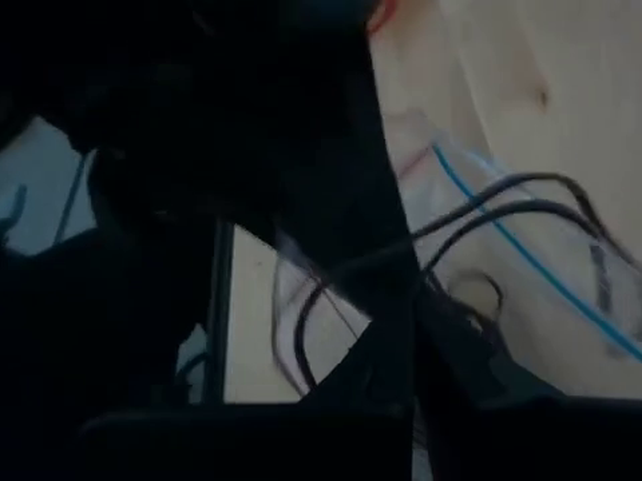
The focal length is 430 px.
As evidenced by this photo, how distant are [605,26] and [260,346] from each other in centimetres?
28.8

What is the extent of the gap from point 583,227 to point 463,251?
0.199 ft

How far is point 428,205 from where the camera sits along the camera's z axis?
0.842 ft

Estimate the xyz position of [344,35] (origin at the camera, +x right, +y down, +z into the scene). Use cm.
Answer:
(0.5, -4.5, 9.5)

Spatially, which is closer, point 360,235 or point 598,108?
point 360,235

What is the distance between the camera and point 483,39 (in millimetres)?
288

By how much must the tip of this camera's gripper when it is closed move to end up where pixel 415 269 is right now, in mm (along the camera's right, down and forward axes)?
(2, -12, 2)

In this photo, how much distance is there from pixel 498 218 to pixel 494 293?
0.042m

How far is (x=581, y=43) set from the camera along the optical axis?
241mm

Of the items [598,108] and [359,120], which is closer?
[359,120]

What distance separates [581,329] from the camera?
180 millimetres

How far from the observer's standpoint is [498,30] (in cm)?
28.3

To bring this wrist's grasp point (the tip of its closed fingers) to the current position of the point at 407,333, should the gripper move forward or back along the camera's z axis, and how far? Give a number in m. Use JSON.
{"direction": "back", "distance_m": 0.027}

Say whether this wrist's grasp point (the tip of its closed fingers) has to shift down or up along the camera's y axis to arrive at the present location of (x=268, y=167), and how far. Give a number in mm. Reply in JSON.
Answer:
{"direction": "up", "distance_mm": 36}

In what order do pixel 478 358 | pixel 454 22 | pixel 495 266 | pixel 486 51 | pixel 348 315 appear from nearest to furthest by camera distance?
pixel 478 358, pixel 495 266, pixel 348 315, pixel 486 51, pixel 454 22

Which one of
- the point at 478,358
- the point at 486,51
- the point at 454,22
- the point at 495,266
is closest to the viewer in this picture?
the point at 478,358

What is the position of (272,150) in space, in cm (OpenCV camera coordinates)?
(-1.1, -2.0, 9.9)

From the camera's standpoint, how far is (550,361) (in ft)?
0.597

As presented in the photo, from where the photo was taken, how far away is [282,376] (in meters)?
0.266

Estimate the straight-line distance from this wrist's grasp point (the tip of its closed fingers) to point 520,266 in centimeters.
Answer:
12.7

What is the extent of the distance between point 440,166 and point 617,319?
13.2 cm

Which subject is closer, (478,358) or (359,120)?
(478,358)

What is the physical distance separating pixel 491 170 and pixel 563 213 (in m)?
0.050

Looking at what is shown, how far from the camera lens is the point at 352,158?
0.332 feet

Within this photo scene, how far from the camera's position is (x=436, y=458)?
0.256ft

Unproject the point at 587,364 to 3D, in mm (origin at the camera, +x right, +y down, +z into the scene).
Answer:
(114, 53, 173)

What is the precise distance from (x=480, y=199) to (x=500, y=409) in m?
0.202
